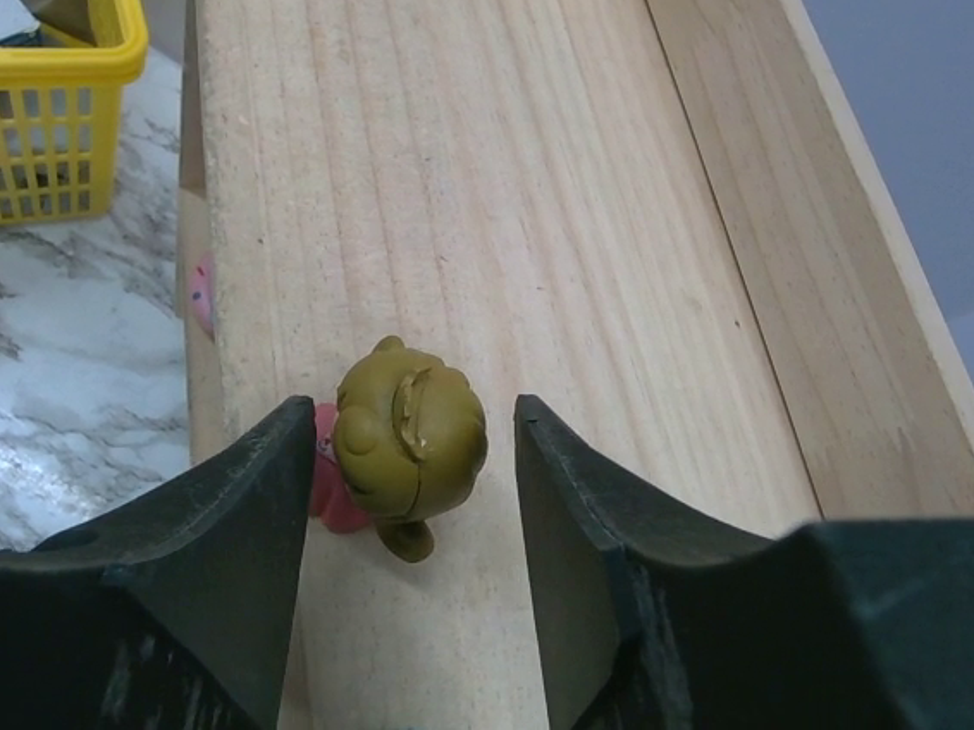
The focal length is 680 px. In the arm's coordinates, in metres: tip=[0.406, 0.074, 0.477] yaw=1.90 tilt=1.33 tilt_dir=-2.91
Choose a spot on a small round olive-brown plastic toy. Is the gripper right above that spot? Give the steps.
Small round olive-brown plastic toy: at (412, 424)
Where the gripper would land: (414, 409)
Error right in the picture ≈ -0.007 m
Error up in the picture ≈ -0.009 m
Picture right, in the arm's axes = (cos(yaw), sin(yaw)) = (cos(1.90), sin(1.90)) = (-0.323, 0.946)
Picture up, in the arm's axes = (-sin(yaw), cos(yaw)) = (-0.946, -0.323)
Move = error right * picture right + error up * picture up = -0.007 * (-0.323, 0.946) + (-0.009) * (-0.946, -0.323) = (0.011, -0.004) m
New position = tip + move = (0.406, 0.074) + (0.011, -0.004) = (0.417, 0.070) m
Length of the move = sqrt(0.011^2 + (-0.004)^2) = 0.012 m
Lined up (within 0.02 m)? 0.012 < 0.02, so yes
